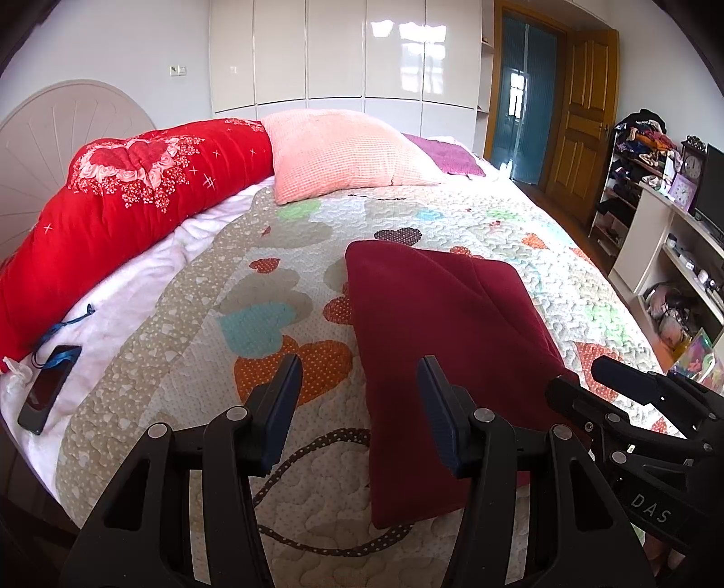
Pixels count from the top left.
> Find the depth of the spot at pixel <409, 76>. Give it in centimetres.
Close to 153.0 cm.
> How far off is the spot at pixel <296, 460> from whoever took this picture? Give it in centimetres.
Estimated at 18.2 cm.
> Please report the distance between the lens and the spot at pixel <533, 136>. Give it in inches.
Depth: 93.5 in.
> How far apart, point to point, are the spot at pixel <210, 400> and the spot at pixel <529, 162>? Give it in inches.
Straight line: 143.0 in.
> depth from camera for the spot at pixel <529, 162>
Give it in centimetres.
258.4 cm.
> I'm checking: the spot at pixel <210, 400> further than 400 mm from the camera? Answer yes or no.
No.
